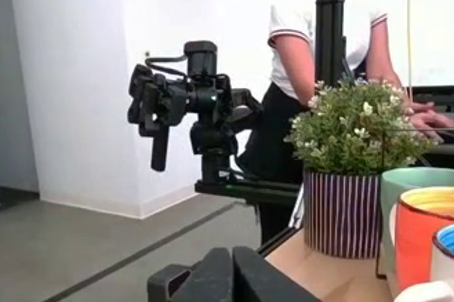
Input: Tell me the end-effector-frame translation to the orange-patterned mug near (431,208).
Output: Right 17.7 centimeters / down 8.0 centimeters / forward 22.3 centimeters.
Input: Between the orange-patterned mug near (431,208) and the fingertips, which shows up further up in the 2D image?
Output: The orange-patterned mug near (431,208).
